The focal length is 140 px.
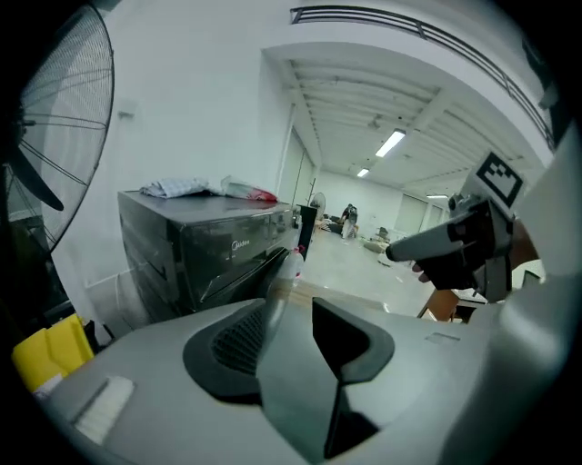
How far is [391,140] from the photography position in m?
1.676

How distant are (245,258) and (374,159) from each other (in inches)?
167.75

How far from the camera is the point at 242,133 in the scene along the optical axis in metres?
1.013

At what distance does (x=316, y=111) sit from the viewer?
1.987 meters

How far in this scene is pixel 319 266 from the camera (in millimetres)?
2410

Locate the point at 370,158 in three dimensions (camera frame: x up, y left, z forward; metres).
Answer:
(2.021, -2.225, 3.190)

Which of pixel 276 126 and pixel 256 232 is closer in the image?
pixel 256 232

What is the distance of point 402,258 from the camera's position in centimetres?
12.6

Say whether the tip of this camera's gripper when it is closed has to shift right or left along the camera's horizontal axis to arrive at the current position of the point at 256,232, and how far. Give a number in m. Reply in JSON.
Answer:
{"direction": "left", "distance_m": 0.076}

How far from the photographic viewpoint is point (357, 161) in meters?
3.636

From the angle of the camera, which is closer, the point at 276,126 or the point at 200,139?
the point at 200,139

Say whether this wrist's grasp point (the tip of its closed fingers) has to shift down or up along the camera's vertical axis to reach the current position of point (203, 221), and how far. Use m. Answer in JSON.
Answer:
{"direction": "up", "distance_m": 0.067}

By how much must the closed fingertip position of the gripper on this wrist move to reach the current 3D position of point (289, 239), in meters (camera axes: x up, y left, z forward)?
(0.024, 0.008, 0.423)

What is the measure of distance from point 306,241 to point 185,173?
1.991m

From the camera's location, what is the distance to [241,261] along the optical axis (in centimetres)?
24.7

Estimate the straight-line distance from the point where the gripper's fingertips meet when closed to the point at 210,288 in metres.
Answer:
0.150

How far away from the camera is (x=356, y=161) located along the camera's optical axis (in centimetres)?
369.6

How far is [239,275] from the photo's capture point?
0.252 metres

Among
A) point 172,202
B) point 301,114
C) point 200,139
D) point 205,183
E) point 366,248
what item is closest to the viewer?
point 172,202

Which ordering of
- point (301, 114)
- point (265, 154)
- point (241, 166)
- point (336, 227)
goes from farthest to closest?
point (336, 227), point (301, 114), point (265, 154), point (241, 166)

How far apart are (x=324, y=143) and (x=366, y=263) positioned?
3.240 m

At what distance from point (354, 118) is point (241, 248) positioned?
288.1cm

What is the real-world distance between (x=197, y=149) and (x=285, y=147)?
1461 mm

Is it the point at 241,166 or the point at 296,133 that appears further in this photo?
the point at 296,133

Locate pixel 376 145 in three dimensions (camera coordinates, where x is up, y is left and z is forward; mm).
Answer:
(1934, -1957, 2474)

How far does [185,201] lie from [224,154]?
0.885 meters

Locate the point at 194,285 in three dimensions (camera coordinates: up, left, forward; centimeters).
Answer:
(-7.1, 12.6, 15.3)
